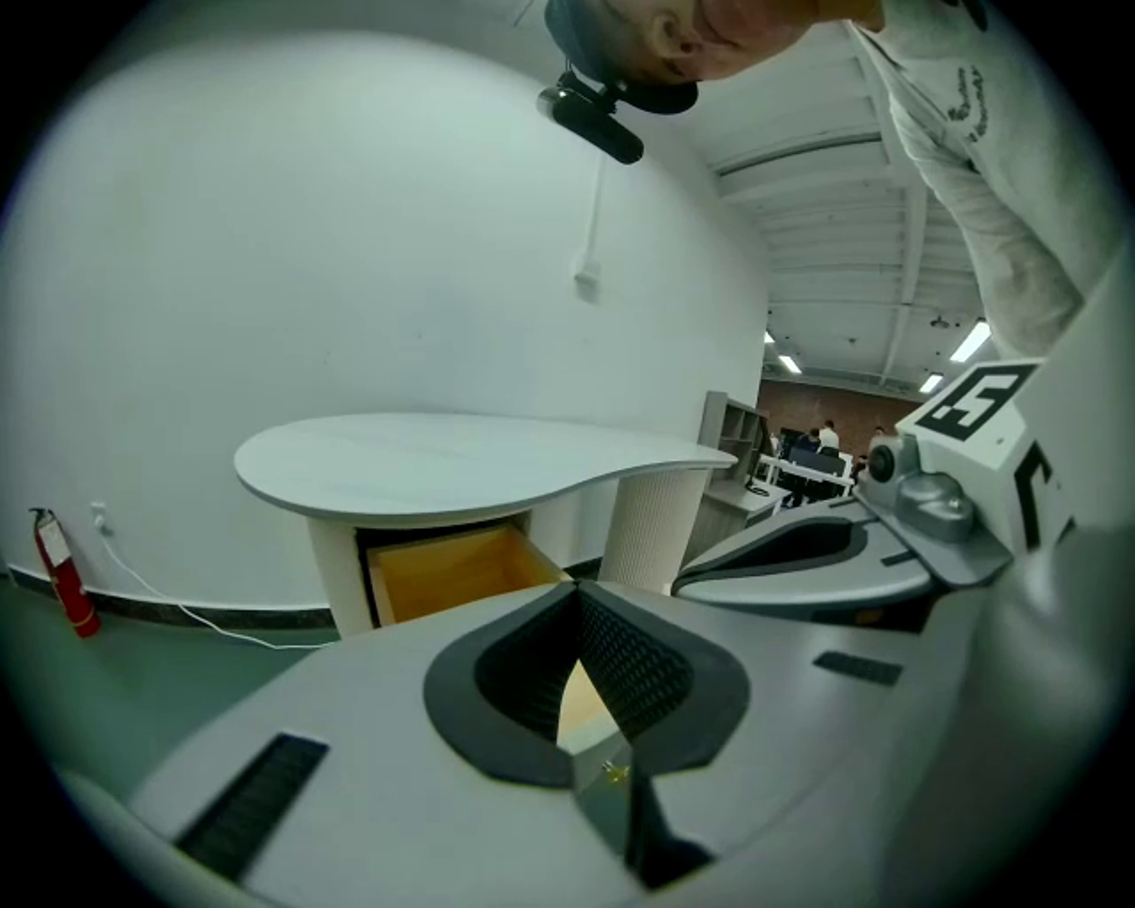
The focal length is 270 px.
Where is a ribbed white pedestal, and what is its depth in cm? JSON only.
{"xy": [653, 515], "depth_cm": 79.8}
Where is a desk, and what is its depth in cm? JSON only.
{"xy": [461, 454], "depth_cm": 35.4}
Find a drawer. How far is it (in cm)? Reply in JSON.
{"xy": [453, 573], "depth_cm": 37.3}
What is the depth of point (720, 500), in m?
1.45
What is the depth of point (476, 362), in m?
0.77
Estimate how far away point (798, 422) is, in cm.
480.7
